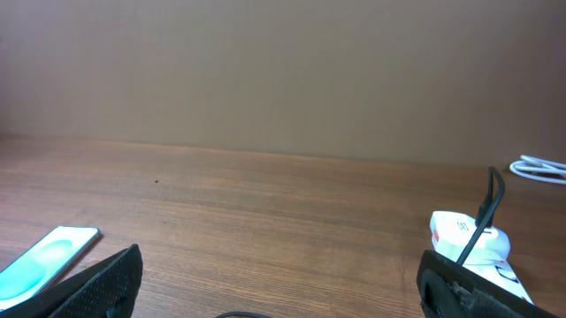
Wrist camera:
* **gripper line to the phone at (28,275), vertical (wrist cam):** 18.9 cm down
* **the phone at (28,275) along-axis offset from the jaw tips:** 16.9 cm
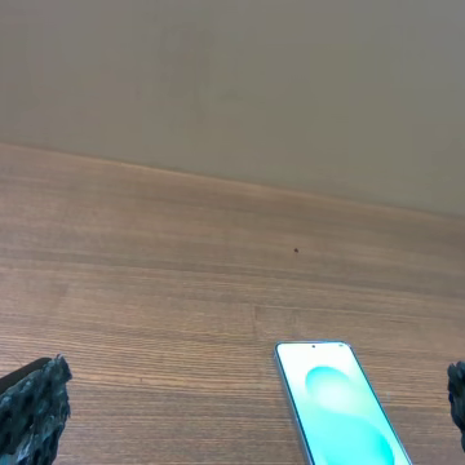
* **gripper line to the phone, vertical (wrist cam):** 17.6 cm down
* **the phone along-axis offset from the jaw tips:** 12.5 cm
